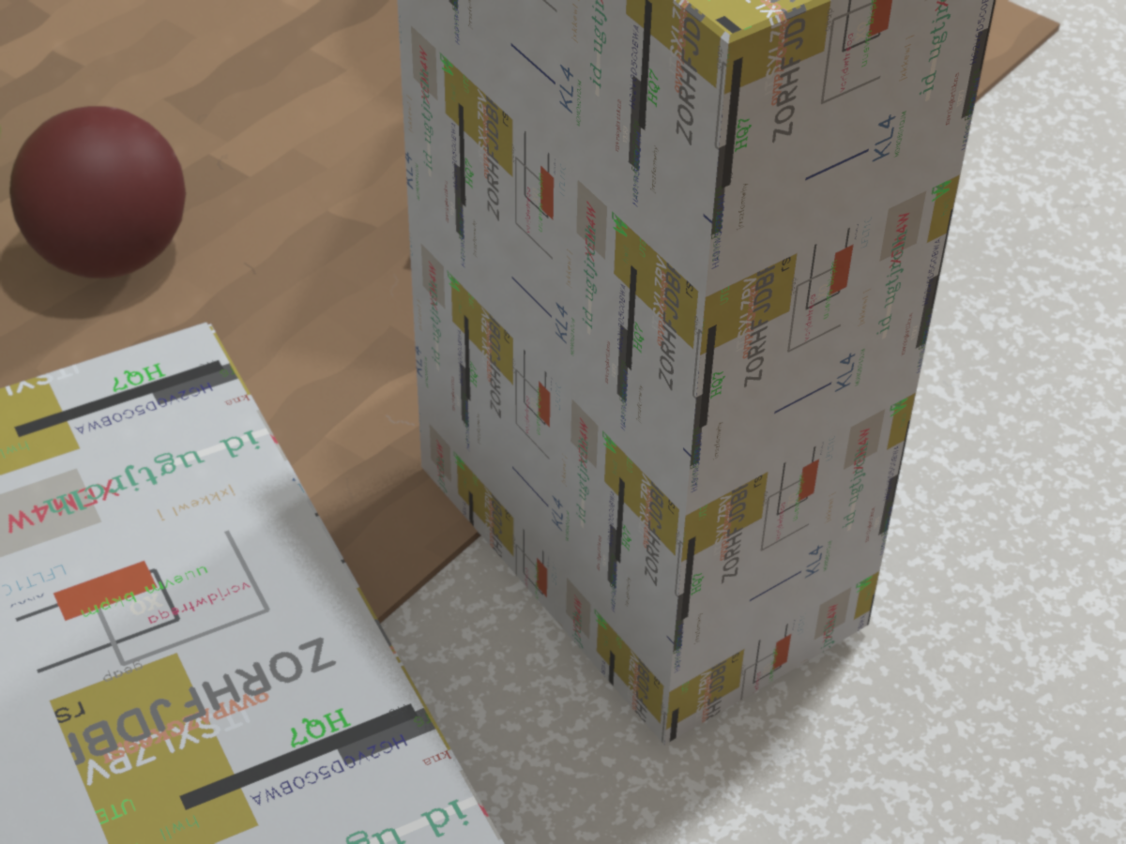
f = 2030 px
Need to know if the ball at (98, 191) is further from the camera than pixel (826, 400). Reply YES or NO. Answer: YES
Depth estimate for pixel (62, 233), please. Use m. Answer: 0.504
In three-dimensional space, how far apart are pixel (912, 481) and the ball at (98, 191)? Use m. Answer: 0.212
Could you estimate how far pixel (40, 304) is from the camera? Use m. Answer: 0.524
I need to know which is nearer the camera, pixel (403, 227) or pixel (624, 565). Answer: pixel (624, 565)
How far from pixel (624, 565) is pixel (62, 233)? Use m. Answer: 0.182
